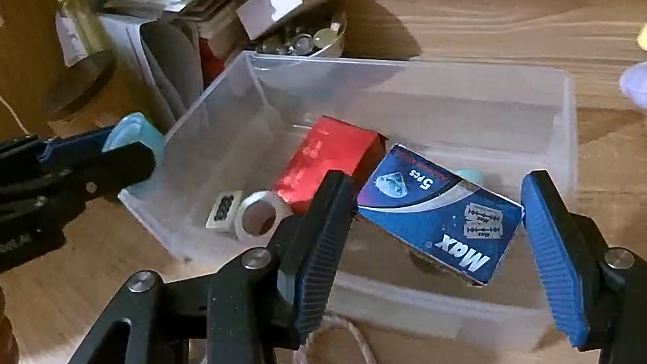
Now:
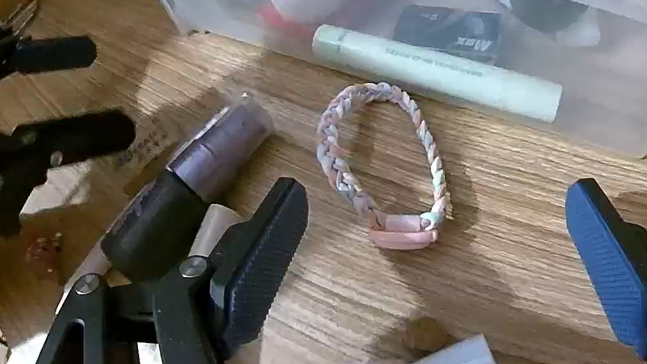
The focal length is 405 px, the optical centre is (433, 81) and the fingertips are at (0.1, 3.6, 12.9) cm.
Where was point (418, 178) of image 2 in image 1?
out of view
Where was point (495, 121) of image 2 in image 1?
[415, 338]
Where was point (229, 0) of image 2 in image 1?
[212, 238]
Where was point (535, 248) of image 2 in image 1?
out of view
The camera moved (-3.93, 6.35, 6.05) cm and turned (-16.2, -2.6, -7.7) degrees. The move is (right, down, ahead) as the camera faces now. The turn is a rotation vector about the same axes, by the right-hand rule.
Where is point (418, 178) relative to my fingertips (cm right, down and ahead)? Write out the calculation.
In image 1: out of view, so can't triangulate
Depth by eye ≈ 14.8 cm
Right of the camera = (x − centre x) × depth / focal length = (418 − 433) × 14.8 / 405 = -0.5 cm
Down from the camera = (y − centre y) × depth / focal length = (178 − 81) × 14.8 / 405 = 3.5 cm
Offset = (right, down, depth) − fingertips = (-0.5, 3.5, 14.8) − (0.1, 3.6, 12.9) = (-0.6, -0.1, 1.9) cm
Is that point where the fingertips would close? no
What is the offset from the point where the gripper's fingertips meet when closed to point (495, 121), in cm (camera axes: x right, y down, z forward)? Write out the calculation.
In image 1: (415, 338)
Lens distortion: too large to triangulate
Depth by eye ≈ 16.2 cm
Right of the camera = (x − centre x) × depth / focal length = (495 − 433) × 16.2 / 405 = 2.5 cm
Down from the camera = (y − centre y) × depth / focal length = (121 − 81) × 16.2 / 405 = 1.6 cm
Offset = (right, down, depth) − fingertips = (2.5, 1.6, 16.2) − (0.1, 3.6, 12.9) = (2.4, -2.0, 3.3) cm
Is that point where the fingertips would close? no
